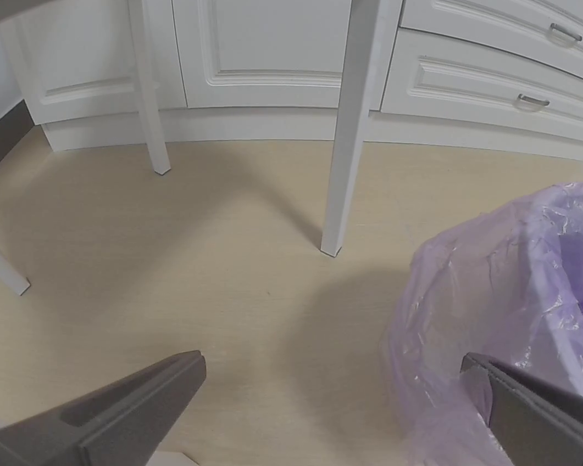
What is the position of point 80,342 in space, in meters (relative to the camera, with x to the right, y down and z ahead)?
(-0.279, 0.144, 0.321)

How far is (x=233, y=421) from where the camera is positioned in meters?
0.273

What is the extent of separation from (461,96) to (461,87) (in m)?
0.024

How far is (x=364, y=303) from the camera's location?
365 millimetres

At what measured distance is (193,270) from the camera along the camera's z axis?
1.310 feet

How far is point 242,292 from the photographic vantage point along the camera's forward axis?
37.7 centimetres

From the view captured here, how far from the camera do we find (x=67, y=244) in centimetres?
42.3

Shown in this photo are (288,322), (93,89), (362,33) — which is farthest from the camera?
(93,89)

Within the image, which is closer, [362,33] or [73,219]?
[362,33]

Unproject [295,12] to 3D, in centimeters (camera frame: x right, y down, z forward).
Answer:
(-0.3, -37.6, 40.8)

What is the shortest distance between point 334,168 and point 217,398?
11.25 inches

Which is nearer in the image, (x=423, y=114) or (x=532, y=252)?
(x=532, y=252)

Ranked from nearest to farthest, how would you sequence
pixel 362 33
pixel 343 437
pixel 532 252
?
1. pixel 532 252
2. pixel 362 33
3. pixel 343 437

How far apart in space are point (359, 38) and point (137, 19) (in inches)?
13.66

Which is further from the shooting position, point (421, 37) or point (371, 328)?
point (421, 37)

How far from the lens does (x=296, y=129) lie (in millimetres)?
603

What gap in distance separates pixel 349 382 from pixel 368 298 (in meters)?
0.115

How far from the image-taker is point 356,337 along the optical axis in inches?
13.16

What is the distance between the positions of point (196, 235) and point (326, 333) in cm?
24.8

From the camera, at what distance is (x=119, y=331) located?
33.6cm

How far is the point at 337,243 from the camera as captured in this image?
0.391 meters

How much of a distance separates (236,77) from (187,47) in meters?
0.108

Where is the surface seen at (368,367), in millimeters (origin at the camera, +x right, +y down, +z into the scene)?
(87, 159, 309)
